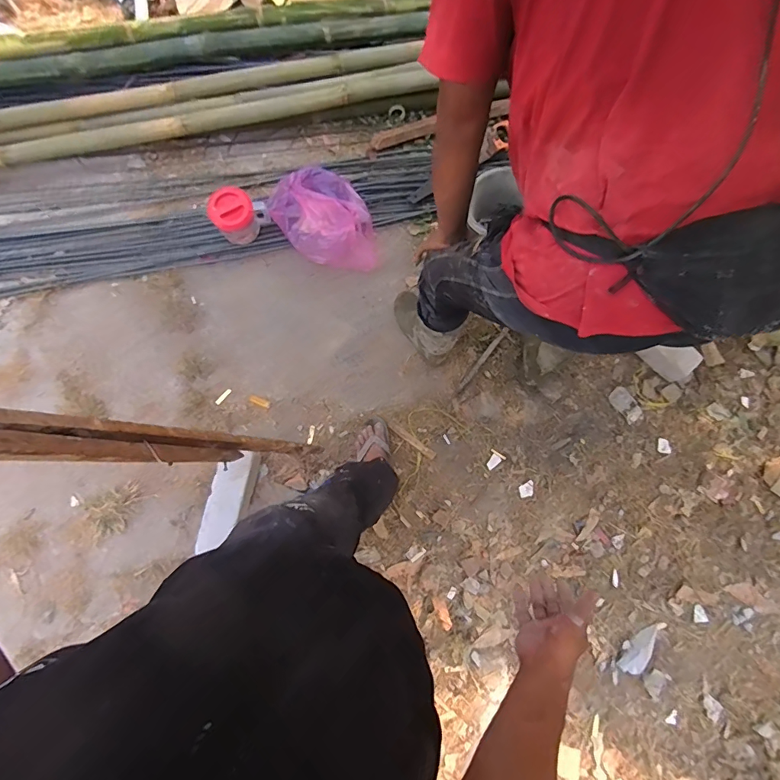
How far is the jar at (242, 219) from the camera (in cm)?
140.9
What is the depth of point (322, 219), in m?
1.392
